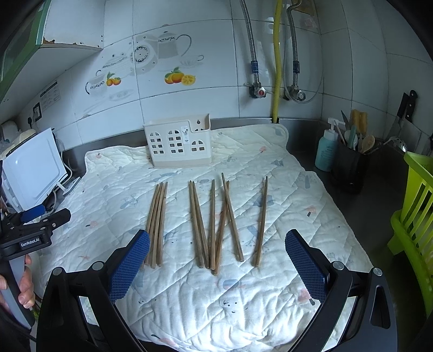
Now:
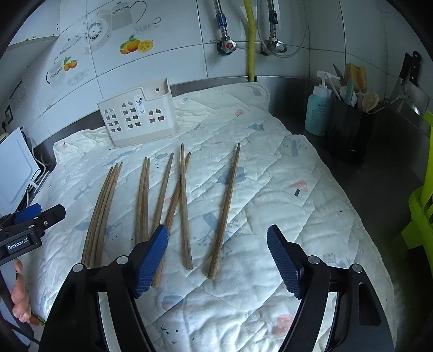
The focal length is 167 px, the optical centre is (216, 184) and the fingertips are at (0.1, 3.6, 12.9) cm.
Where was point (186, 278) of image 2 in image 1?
[239, 268]
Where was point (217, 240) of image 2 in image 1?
[259, 242]
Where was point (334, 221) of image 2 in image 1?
[334, 234]
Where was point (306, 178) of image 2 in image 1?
[315, 204]
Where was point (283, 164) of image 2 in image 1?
[299, 194]
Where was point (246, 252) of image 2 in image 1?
[278, 250]
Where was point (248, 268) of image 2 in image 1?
[280, 259]
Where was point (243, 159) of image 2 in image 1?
[270, 189]
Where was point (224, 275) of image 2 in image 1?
[265, 264]
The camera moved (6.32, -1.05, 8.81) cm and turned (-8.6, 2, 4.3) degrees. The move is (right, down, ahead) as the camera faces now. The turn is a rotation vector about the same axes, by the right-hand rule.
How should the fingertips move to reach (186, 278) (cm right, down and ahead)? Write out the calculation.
Same point in image 1: (239, 268)
Lens distortion: too large to triangulate
Depth ~ 14.6 cm
Right of the camera ~ -3.0 cm
Down from the camera ~ 9.4 cm
From the fingertips = (right, down, depth) - fingertips = (-3.0, 9.4, 14.6) - (0.1, 3.6, 12.9) = (-3.1, 5.8, 1.7) cm
If I closed now, would that point be between the fingertips? no
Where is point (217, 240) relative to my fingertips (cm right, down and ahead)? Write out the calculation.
Same point in image 1: (259, 242)
Lens distortion: too large to triangulate
Depth ~ 17.1 cm
Right of the camera ~ 0.2 cm
Down from the camera ~ 5.9 cm
From the fingertips = (right, down, depth) - fingertips = (0.2, 5.9, 17.1) - (0.1, 3.6, 12.9) = (0.1, 2.3, 4.2) cm
If I closed now, would that point be between the fingertips? no
